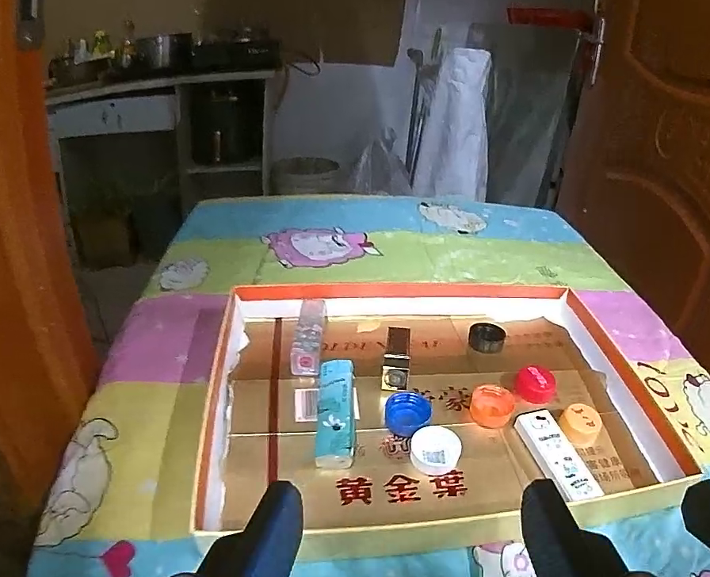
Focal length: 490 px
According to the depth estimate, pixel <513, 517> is 21.4 cm from the camera.
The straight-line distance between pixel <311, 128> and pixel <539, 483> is 221.3 cm.
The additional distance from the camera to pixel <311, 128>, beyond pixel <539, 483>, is 205.2 cm.
